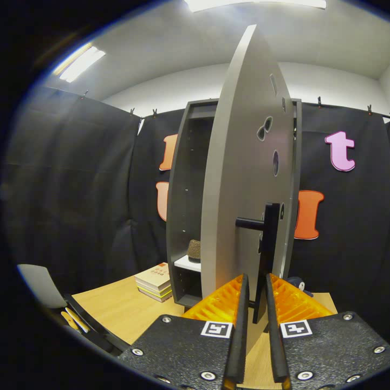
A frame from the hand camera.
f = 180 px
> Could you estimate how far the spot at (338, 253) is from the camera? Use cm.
That's 66.5 centimetres.
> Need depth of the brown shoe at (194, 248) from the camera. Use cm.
It's about 54.2 centimetres away.
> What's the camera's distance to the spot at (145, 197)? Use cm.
Estimated at 123.5 centimetres.
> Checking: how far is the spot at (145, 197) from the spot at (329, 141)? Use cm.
roughly 125.5 centimetres
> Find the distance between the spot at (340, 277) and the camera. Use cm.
It's roughly 63.4 centimetres from the lens.
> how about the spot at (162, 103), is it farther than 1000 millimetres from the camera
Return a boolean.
true
